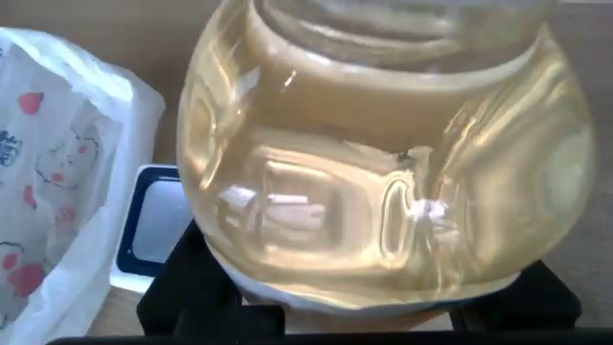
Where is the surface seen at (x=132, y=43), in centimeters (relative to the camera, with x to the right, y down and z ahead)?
(-25.9, -19.1, 46.5)

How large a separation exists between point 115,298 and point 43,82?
0.256 meters

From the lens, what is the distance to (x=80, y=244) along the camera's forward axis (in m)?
0.248

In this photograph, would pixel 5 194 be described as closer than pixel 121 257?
No

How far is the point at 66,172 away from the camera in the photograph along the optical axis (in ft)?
1.187

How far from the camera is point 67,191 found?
354mm

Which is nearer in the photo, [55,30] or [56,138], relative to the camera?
[56,138]

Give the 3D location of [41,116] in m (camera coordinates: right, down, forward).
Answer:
(-0.299, -0.061, 0.349)

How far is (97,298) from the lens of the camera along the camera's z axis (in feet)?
0.919

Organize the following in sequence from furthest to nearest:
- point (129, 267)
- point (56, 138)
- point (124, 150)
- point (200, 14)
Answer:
point (200, 14) → point (56, 138) → point (124, 150) → point (129, 267)

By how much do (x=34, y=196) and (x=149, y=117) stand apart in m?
0.156

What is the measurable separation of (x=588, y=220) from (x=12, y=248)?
540mm

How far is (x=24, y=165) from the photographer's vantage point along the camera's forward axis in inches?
13.23

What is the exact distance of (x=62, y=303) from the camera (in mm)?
247

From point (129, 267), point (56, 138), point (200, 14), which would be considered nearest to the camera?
point (129, 267)

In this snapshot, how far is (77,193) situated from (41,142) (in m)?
0.068

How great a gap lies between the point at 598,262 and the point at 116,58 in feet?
1.958

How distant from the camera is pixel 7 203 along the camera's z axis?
0.328 metres

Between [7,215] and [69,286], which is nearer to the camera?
[69,286]

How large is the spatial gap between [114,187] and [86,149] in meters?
0.140

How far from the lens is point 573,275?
0.774 ft

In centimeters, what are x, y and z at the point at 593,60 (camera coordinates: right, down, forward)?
(29.1, -11.0, 31.0)

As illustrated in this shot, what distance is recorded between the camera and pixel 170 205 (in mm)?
252
